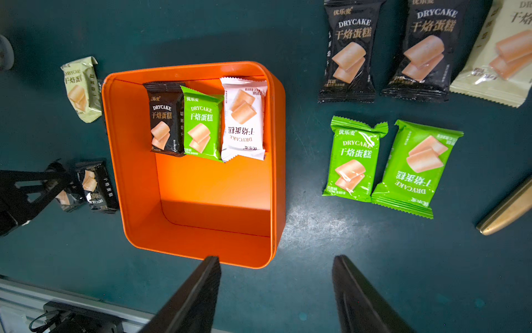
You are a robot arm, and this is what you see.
<question>From the camera's view, which way, left or right, would the gripper need to slide to meet the black packet near <353, 16>?</question>
<answer>Right</answer>
<question>From the camera's view, would pushing the green packet near <424, 144> on its left side make it slide toward the white cookie packet near <244, 91>?</question>
<answer>No</answer>
<question>If I'm facing the camera, should I look to my right or left of the black packet near <353, 16> to find the white cookie packet near <244, 91>?</question>
<answer>Right</answer>
<question>After giving the photo a quarter turn to the left, is the gripper below or above the green packet near <424, 144>?</question>
<answer>Below</answer>
